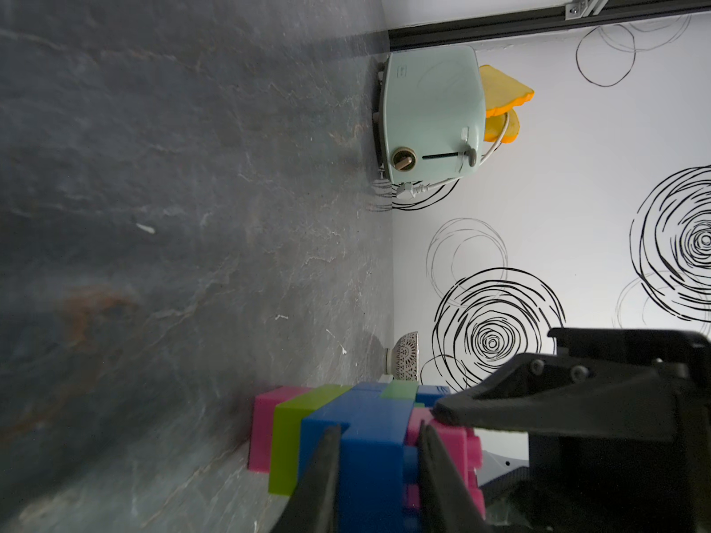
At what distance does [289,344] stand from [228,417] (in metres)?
0.057

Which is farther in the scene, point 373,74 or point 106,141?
point 373,74

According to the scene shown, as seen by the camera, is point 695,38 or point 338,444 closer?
point 338,444

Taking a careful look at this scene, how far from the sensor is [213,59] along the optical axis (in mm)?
123

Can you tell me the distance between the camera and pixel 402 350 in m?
0.557

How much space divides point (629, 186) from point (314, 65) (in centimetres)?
72.7

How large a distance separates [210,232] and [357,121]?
0.938 ft

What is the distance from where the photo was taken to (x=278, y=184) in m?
0.173

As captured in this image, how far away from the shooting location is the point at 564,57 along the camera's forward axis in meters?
0.620

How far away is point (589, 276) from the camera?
0.637 metres

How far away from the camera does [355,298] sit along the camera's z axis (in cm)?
34.7

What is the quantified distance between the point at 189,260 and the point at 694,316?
94.0 centimetres

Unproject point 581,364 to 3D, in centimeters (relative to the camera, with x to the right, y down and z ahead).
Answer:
(9.5, 3.9, 11.7)

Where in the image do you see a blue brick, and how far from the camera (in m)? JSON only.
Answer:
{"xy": [368, 461], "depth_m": 0.079}

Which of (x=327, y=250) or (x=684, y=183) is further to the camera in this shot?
(x=684, y=183)

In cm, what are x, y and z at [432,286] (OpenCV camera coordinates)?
(19.3, 4.7, 72.5)

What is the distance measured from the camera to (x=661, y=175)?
0.585m

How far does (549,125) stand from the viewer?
63.4 centimetres
